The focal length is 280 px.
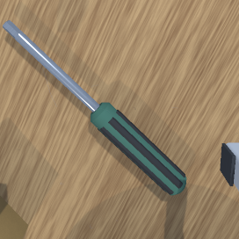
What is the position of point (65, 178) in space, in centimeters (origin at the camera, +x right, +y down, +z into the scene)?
(-3.8, 4.1, 20.7)

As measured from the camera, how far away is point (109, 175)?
207 mm

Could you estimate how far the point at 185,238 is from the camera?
22.3cm

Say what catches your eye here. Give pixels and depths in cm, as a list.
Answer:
- screwdriver (113,124): 17.5 cm

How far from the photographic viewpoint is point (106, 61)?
0.594ft

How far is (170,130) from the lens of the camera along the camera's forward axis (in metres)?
0.196

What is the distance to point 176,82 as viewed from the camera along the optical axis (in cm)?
18.5

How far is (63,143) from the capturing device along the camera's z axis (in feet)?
0.653

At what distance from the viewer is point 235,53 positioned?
0.588ft

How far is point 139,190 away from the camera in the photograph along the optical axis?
0.211 metres

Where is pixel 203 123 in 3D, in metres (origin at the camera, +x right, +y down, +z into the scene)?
(0.059, 0.002, 0.195)
